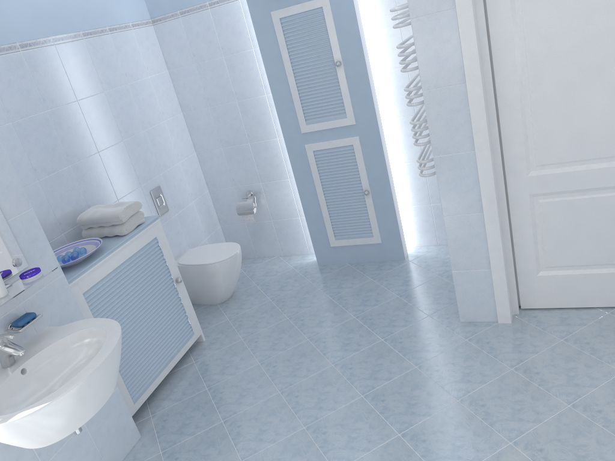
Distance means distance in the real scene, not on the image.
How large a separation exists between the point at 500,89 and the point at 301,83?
146 centimetres

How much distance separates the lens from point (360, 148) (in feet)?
12.0

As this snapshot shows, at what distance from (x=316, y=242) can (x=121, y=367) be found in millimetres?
1762

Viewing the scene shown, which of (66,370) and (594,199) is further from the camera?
(594,199)

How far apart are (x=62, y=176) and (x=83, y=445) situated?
151cm

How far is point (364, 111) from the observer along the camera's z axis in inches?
139

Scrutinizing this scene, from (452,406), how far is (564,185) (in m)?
1.22

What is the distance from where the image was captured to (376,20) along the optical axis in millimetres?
3445

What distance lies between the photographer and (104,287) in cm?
281

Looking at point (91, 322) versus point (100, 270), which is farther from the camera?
point (100, 270)

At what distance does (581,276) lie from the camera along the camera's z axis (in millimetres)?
2816

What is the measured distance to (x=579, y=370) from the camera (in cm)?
248

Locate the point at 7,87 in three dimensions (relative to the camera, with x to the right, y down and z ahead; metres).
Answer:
(-1.60, -0.76, 2.84)

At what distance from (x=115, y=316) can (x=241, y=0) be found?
228cm

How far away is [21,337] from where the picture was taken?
2240 mm

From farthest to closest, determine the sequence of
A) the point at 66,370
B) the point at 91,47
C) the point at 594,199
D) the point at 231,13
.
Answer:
the point at 231,13 > the point at 91,47 > the point at 594,199 > the point at 66,370

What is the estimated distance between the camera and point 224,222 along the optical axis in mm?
4577

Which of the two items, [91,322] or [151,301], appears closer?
[91,322]

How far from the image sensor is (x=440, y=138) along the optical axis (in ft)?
8.65

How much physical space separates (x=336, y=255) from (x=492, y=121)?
181 cm

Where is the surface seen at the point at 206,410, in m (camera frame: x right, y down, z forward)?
(-0.55, 0.98, 2.89)

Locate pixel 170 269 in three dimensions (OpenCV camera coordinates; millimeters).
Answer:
(-850, 245, 3312)

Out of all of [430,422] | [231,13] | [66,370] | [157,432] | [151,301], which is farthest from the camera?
[231,13]
